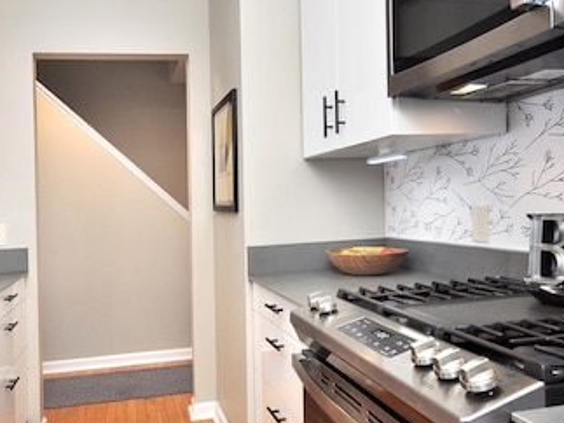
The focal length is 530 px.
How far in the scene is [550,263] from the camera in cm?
145

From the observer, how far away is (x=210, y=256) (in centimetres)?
287

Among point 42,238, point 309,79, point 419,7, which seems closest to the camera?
point 419,7

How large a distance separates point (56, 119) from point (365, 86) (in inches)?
101

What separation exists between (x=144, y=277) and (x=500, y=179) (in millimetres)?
2704

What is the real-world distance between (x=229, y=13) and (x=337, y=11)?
70 cm

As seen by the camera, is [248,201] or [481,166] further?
[248,201]

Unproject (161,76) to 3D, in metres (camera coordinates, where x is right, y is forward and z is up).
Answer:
(-1.04, 4.46, 1.16)

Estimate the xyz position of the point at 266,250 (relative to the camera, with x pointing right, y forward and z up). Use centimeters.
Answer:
(-7, 220, -16)

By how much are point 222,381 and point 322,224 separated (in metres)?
1.02

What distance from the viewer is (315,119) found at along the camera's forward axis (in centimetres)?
208

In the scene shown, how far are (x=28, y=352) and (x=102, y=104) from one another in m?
2.41

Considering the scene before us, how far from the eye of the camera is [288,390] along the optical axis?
1.72 metres

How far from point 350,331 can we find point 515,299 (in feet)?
1.51

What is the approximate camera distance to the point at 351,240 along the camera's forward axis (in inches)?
92.3

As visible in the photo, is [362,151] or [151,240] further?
[151,240]

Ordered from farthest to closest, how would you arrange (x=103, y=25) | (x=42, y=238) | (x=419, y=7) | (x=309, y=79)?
(x=42, y=238) → (x=103, y=25) → (x=309, y=79) → (x=419, y=7)

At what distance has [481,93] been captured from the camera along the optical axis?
1528mm

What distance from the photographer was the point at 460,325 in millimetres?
1098

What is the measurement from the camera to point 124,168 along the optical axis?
145 inches

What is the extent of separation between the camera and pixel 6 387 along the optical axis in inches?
85.3

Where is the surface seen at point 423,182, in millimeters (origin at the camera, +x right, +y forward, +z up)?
(543, 2125, 116)
